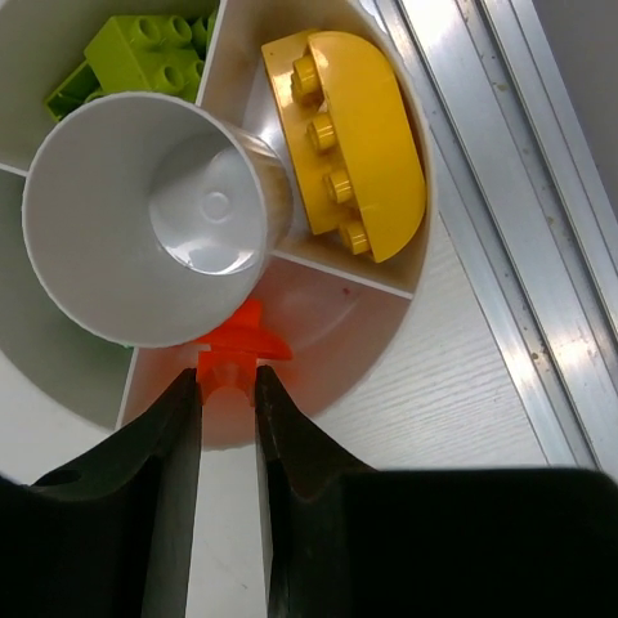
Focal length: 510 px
Keeping the green lego @ (148, 53) visible while masking the small orange lego @ (241, 343), from which side of the image should a card slide in: left or right?
Answer:
right
If you read the image row by row starting at the top edge, which of the small orange lego @ (241, 343) or the raised round hub comes up first?
Answer:
the raised round hub
In Hebrew reading order, which of the green lego @ (148, 53) or the yellow lego @ (354, 143) would be read last?
Answer:
the green lego
If the camera were focused on the yellow lego @ (354, 143), would switching to the raised round hub mean focusing farther away?
Answer:
yes
